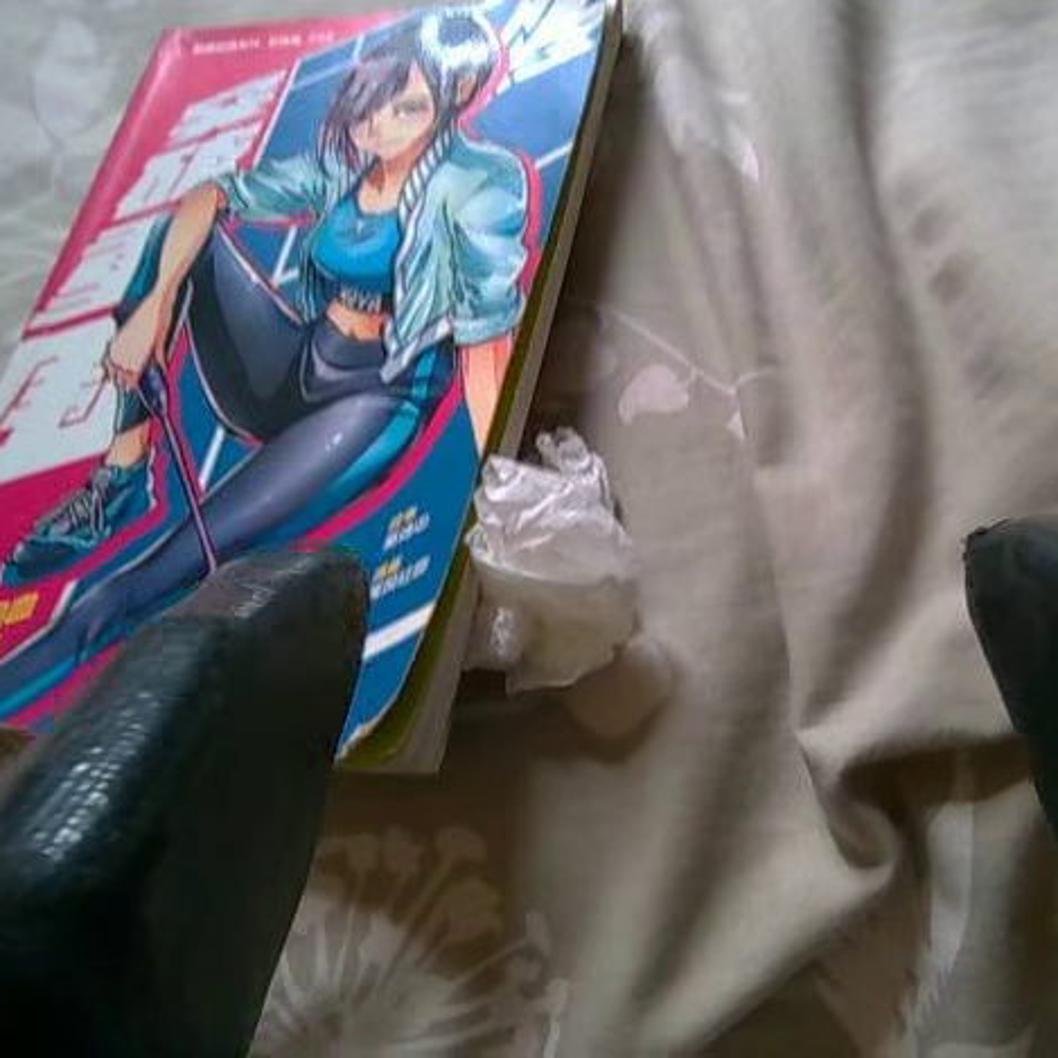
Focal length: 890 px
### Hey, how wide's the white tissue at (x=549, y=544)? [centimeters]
3.0 centimeters

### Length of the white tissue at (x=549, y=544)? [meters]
0.052 meters

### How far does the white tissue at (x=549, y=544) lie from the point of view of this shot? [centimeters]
17.3 centimeters

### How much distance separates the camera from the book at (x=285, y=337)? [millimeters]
202 millimeters

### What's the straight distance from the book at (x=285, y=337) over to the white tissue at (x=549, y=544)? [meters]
0.084 meters

